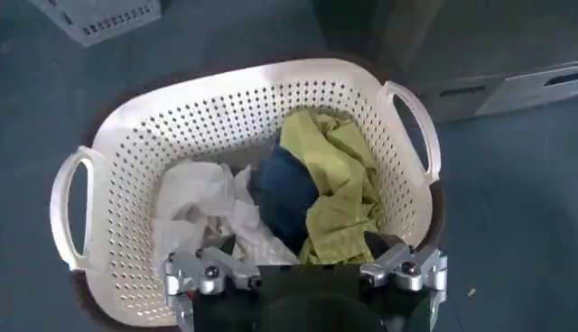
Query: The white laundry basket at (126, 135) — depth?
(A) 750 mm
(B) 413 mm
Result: (B)
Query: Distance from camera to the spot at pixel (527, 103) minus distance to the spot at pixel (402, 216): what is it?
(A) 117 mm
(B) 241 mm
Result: (B)
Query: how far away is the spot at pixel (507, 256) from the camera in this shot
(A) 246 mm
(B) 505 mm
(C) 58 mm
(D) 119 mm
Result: (B)
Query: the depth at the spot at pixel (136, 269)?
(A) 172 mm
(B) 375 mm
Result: (B)
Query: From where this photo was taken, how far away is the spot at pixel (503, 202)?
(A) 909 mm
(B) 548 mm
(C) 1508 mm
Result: (B)
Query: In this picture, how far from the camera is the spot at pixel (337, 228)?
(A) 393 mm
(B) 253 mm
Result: (A)
